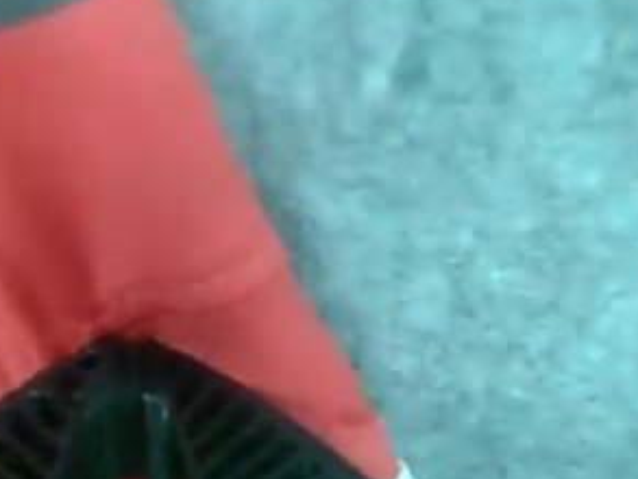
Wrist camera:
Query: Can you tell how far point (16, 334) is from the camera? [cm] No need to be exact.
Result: ~12 centimetres
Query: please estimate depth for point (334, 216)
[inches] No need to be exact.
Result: ~4 inches
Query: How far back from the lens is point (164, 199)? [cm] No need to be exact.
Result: ~10 centimetres
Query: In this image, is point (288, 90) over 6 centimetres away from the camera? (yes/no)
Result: Yes
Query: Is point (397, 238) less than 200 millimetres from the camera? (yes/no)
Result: Yes
